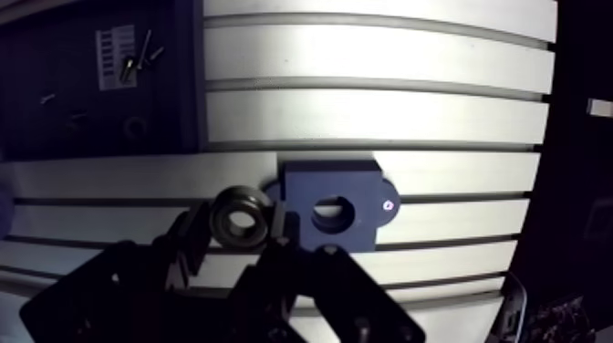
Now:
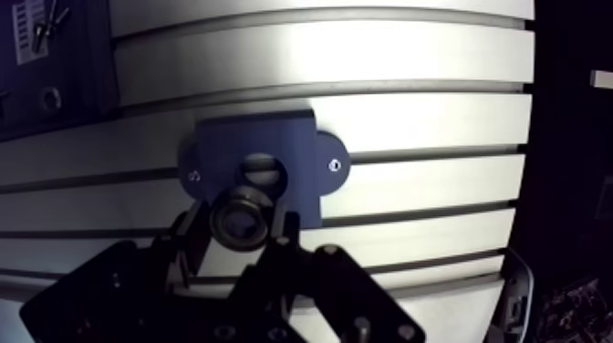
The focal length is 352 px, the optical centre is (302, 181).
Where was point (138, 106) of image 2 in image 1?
[222, 142]
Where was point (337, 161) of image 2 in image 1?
[389, 202]
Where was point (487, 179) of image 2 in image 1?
[498, 217]
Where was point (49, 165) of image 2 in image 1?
[124, 185]
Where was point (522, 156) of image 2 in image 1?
[527, 200]
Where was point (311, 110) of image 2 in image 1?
[374, 161]
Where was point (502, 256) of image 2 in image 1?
[503, 278]
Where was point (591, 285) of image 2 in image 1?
[575, 302]
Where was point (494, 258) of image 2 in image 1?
[497, 279]
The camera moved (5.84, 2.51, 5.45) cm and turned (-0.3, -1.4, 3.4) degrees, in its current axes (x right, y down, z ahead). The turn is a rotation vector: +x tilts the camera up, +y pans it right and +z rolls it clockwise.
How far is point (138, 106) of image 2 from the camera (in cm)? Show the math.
Same point in image 1: (222, 142)
Lens distortion: too large to triangulate
Estimated depth ~ 22.9 cm
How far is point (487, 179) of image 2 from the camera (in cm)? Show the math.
Same point in image 1: (498, 217)
Lens distortion: too large to triangulate
Estimated depth ~ 25.3 cm
